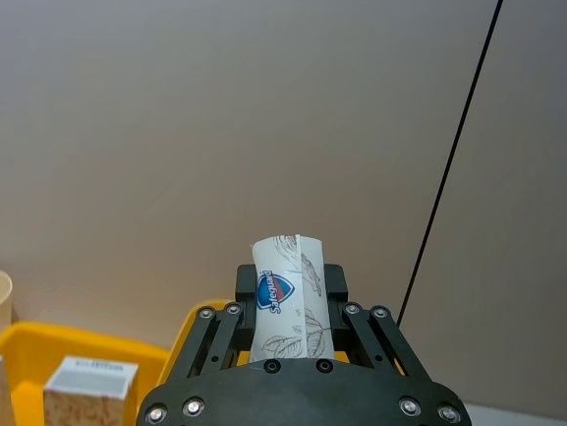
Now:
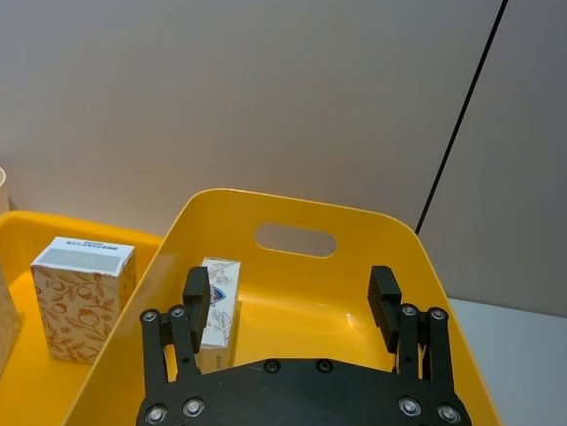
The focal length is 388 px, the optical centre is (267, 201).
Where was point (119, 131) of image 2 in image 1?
[123, 245]
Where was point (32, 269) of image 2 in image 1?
[44, 391]
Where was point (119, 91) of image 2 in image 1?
[126, 212]
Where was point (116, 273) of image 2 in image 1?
[122, 396]
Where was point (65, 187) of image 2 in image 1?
[66, 293]
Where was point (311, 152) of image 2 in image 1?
hidden
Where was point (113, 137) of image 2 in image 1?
[117, 249]
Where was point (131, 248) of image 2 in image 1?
[135, 367]
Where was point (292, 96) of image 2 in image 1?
[279, 219]
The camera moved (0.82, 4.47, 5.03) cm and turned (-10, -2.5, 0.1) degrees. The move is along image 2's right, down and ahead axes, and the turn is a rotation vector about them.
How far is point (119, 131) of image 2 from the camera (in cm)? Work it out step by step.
Match in image 1: (123, 245)
Lens distortion: small
With the camera's turn undone = (123, 245) rotated by (10, 2.5, -0.1) degrees = (143, 177)
Disparity in y = 177 − 131 = 46 px
Pixels from centre = 177 − 201 = -24 px
Depth = (focal length × move down − pixels from centre × move ahead) ÷ disparity = (388 × 4.47 − (-24) × 5.03) ÷ 46 = (1734.36 − (-120.72)) ÷ 46 = 1855.08 ÷ 46 = 40.3 cm
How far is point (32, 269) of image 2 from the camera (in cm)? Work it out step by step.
Match in image 1: (44, 391)
Lens distortion: small
With the camera's turn undone = (44, 391) rotated by (10, 2.5, -0.1) degrees = (80, 310)
Disparity in x = 80 − 32 = 48 px
Pixels from centre = 80 − 267 = -187 px
Depth = (focal length × move right − pixels from centre × move ahead) ÷ disparity = (388 × 0.82 − (-187) × 5.03) ÷ 48 = (318.16 − (-940.61)) ÷ 48 = 1258.77 ÷ 48 = 26.2 cm
